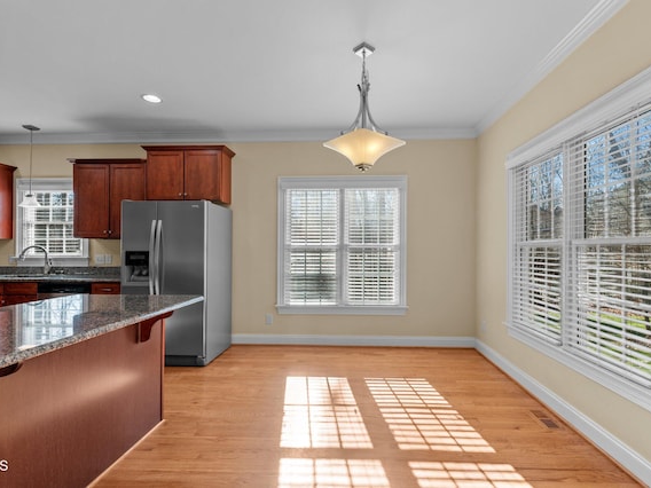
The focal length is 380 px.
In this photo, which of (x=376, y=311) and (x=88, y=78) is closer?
(x=88, y=78)

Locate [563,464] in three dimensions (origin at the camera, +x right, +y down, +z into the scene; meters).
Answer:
(1.34, 1.24, 2.11)

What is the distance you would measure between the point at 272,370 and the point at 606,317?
280 cm

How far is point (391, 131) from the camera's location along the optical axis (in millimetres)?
4575

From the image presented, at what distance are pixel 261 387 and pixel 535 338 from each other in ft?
7.57

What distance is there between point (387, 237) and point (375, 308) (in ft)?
2.88

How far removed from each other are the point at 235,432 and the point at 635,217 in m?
2.69

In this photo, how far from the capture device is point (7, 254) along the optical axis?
494 cm

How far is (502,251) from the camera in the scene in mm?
3736

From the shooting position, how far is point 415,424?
103 inches

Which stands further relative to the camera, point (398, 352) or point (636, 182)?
point (398, 352)

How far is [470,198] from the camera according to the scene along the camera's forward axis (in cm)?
455

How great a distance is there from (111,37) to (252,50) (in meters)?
0.94

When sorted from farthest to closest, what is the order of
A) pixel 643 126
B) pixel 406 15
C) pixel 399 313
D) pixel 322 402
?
1. pixel 399 313
2. pixel 322 402
3. pixel 406 15
4. pixel 643 126

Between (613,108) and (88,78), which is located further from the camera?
(88,78)

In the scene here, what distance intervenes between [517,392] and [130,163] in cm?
472

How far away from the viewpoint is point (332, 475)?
6.70 feet

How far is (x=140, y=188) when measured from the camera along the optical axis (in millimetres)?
4574

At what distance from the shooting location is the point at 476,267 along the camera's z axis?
4.52 metres

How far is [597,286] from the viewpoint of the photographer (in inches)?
90.3

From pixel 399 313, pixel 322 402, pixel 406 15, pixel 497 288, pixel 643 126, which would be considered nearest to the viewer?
pixel 643 126

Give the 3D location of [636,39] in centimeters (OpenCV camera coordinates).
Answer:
(166, -109, 198)

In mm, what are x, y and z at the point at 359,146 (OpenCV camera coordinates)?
(229, -657, 2547)
